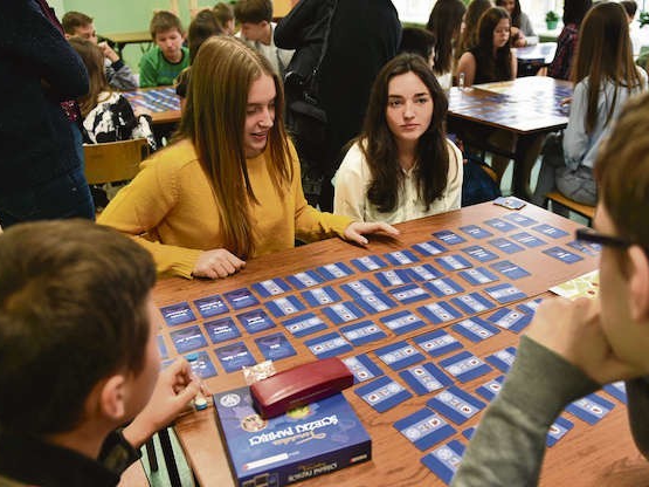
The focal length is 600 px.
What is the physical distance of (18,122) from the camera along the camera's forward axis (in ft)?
7.04

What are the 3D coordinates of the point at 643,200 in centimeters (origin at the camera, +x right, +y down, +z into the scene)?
(34, -5, 64)

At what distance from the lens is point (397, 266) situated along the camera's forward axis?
6.24 feet

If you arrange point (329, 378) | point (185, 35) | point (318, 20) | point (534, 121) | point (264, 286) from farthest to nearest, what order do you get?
point (185, 35) > point (534, 121) > point (318, 20) > point (264, 286) > point (329, 378)

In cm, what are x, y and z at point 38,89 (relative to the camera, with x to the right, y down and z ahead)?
(-102, -55, 218)

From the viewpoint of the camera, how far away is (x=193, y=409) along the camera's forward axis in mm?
1292

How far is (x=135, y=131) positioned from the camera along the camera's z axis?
144 inches

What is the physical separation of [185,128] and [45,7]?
748mm

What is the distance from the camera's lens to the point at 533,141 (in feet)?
13.2

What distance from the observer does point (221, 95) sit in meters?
1.98

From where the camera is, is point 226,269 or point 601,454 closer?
point 601,454

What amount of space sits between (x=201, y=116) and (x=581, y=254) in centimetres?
133

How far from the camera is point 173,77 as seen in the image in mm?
5483

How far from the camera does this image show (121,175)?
3.10m

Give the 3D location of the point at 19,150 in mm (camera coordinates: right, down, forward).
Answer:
(-1091, -332, 2182)

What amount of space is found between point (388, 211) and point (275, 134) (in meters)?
0.60

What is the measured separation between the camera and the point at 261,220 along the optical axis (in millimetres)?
2206

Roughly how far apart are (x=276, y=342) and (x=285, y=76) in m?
2.26

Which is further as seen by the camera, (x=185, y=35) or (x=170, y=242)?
(x=185, y=35)

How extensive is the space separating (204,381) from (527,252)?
1.16m

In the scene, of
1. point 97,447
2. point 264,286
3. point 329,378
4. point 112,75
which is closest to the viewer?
point 97,447

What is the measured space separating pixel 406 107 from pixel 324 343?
1.32 metres

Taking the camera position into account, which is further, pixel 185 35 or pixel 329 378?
pixel 185 35
